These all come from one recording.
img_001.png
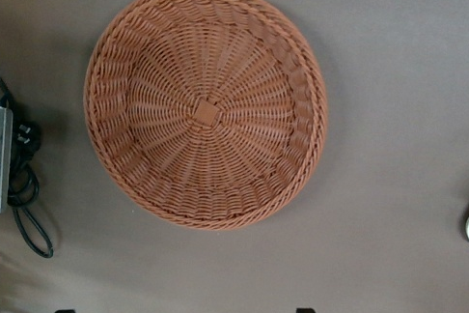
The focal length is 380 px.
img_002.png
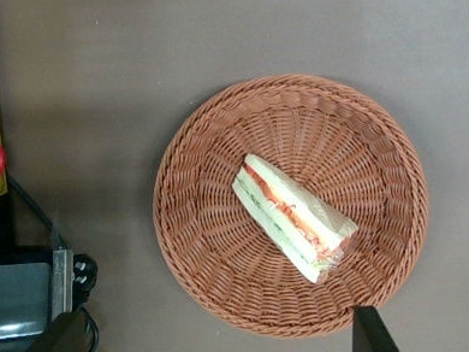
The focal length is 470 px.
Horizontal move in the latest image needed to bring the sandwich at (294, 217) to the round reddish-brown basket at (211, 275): left.
